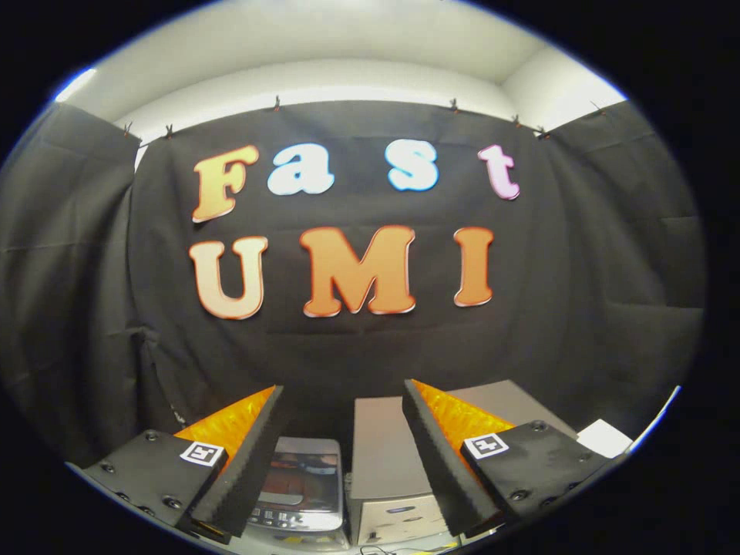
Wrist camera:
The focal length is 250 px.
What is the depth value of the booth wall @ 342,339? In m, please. 0.783 meters
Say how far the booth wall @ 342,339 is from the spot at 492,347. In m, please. 0.543 meters
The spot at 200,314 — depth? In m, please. 0.755 meters
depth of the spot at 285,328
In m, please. 0.771 meters
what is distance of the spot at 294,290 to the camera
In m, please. 0.772 meters
